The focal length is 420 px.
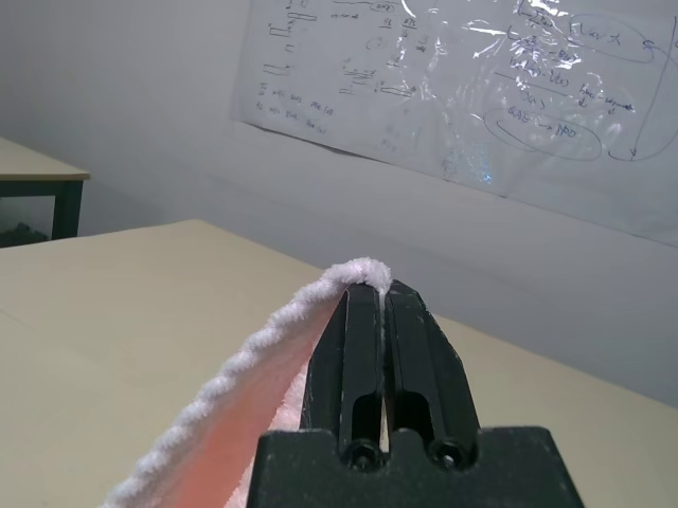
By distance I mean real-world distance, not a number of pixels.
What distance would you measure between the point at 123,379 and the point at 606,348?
3.828ft

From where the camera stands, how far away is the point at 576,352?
113.4cm

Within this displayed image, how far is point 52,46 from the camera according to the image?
1.456m

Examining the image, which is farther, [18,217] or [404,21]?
[18,217]

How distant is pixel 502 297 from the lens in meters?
1.167

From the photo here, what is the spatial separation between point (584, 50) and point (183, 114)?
3.798 ft

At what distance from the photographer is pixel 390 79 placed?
1150 mm

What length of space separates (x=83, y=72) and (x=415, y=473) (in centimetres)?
177.5

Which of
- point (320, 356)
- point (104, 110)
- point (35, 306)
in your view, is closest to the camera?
point (320, 356)

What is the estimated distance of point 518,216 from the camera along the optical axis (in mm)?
1118

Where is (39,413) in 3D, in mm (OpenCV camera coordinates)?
(-280, 149, 391)

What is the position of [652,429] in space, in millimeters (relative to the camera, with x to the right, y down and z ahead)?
(520, 283, 678)

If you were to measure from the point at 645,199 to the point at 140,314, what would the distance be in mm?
1159

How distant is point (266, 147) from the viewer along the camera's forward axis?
50.72 inches

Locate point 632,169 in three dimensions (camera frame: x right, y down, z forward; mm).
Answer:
(741, -215, 1026)

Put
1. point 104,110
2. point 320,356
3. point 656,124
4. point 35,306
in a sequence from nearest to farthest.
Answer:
point 320,356, point 35,306, point 656,124, point 104,110

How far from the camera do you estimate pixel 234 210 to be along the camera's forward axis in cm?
136.7

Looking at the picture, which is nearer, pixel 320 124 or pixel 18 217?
pixel 320 124

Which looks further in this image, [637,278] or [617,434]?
[637,278]

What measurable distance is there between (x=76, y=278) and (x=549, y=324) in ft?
3.675

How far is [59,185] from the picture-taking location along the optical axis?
1077 mm

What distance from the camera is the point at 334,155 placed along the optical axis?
1232mm

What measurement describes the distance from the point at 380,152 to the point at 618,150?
1.961 feet
